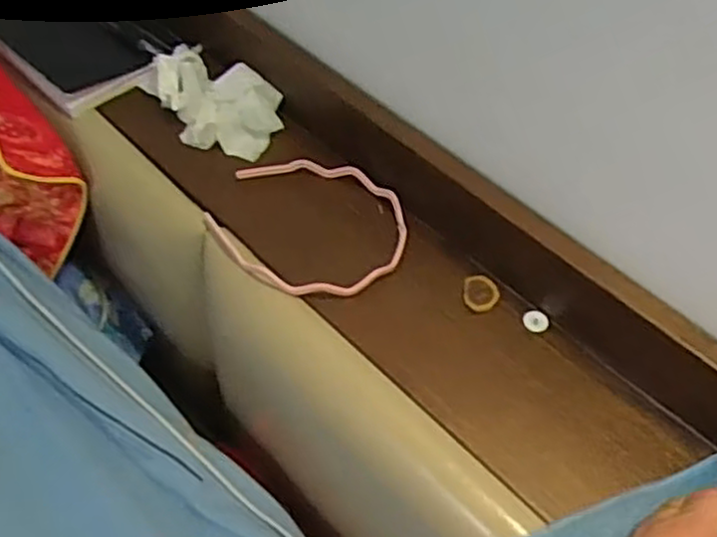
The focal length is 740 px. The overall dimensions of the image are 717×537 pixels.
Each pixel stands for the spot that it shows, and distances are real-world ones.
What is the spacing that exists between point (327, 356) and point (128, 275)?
0.273 meters

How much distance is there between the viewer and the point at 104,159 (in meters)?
0.617

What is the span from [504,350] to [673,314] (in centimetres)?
10.9

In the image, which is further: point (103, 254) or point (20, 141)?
point (103, 254)

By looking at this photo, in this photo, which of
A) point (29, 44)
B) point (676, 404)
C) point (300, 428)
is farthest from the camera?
point (29, 44)

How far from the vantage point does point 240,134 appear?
0.608 meters

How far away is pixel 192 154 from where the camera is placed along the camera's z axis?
599 millimetres

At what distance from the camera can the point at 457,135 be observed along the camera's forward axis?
1.742 feet

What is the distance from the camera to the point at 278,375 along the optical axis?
0.555 meters

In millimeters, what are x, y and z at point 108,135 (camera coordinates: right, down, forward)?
(-208, -111, 619)

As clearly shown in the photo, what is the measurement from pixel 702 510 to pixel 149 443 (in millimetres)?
404

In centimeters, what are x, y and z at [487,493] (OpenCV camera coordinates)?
(7.7, 13.5, 44.7)

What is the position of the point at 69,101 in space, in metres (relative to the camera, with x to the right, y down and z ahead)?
(-0.243, -0.140, 0.625)

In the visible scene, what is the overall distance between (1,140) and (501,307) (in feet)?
1.347

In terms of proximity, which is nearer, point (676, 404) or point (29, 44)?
point (676, 404)

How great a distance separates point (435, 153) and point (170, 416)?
1.012ft

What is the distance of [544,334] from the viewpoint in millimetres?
511

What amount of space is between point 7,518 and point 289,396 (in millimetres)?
225

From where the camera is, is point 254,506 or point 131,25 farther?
point 131,25

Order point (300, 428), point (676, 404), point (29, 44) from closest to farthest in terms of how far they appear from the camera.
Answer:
point (676, 404), point (300, 428), point (29, 44)

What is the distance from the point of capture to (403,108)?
555mm

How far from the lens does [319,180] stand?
58.1 cm

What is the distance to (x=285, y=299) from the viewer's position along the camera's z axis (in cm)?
51.3
